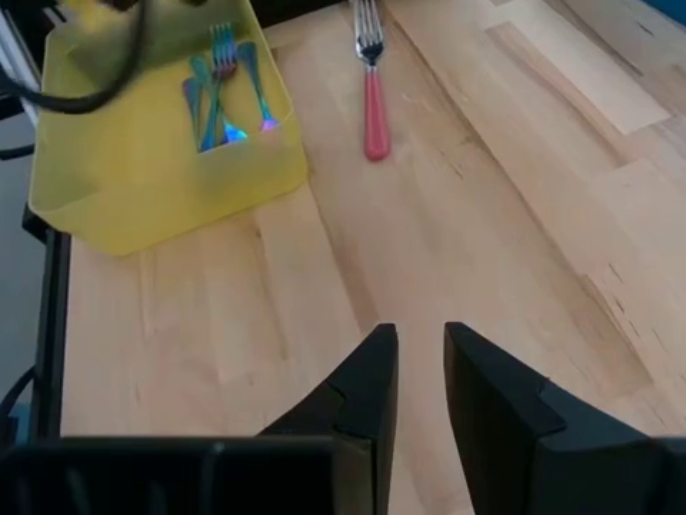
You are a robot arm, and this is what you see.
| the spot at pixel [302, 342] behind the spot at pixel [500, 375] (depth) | 22 centimeters |
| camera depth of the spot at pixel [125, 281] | 36 centimeters |
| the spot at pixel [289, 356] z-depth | 29 centimeters |
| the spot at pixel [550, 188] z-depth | 32 centimeters |
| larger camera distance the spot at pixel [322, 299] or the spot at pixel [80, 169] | the spot at pixel [80, 169] |
